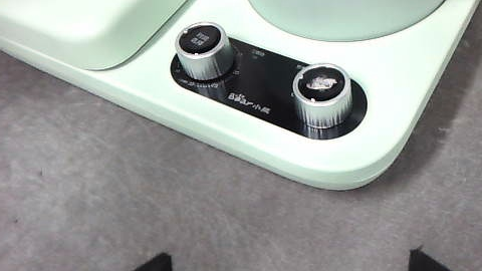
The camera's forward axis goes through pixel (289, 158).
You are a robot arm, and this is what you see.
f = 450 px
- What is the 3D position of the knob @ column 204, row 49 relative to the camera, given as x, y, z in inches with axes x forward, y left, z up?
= (11.0, 2.1, 2.6)
